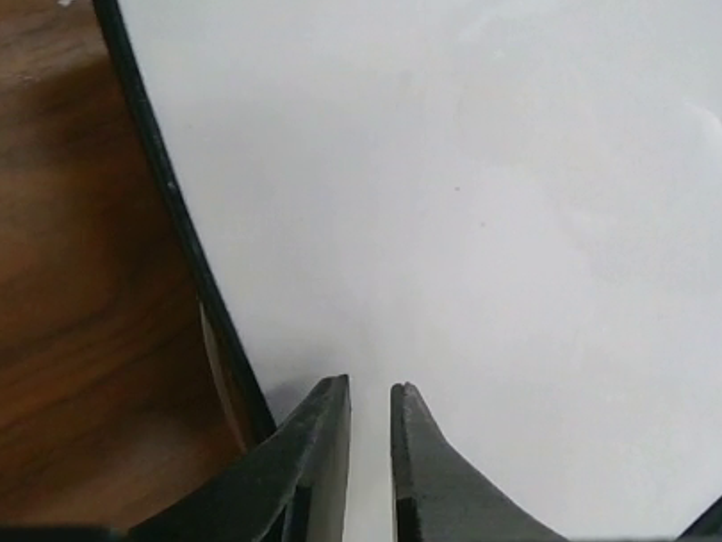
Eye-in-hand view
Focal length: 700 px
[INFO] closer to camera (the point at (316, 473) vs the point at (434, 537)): The point at (434, 537)
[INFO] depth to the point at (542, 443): 19.4 cm
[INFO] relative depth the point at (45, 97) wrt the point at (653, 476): -2.9 cm
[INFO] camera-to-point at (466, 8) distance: 16.7 cm
